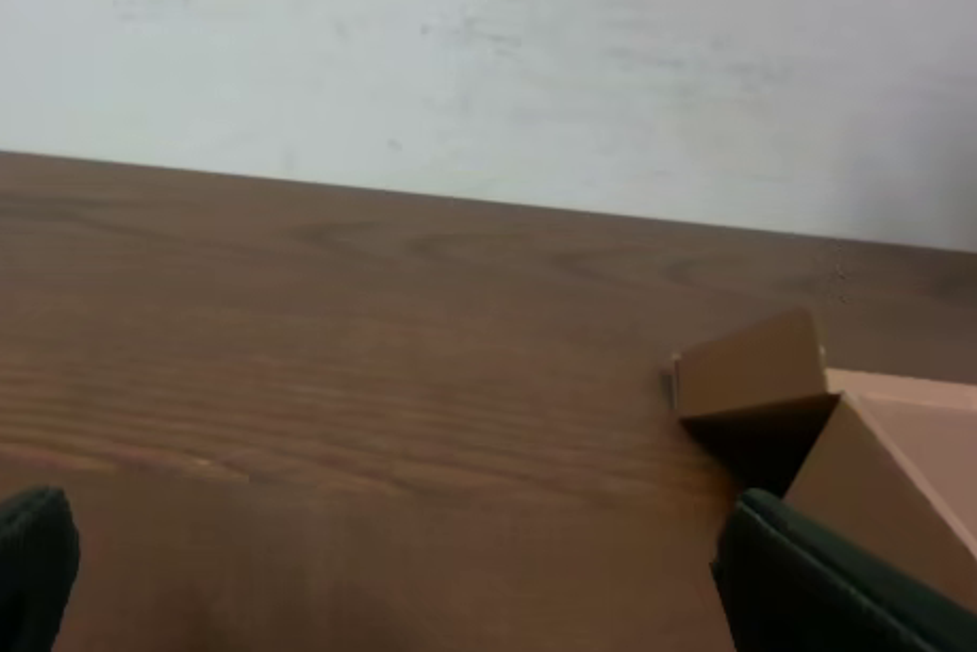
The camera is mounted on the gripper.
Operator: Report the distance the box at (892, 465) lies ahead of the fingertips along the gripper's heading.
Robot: 4.1 in
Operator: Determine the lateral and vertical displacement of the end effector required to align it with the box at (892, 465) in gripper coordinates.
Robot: right: 6.5 in, then down: 3.2 in
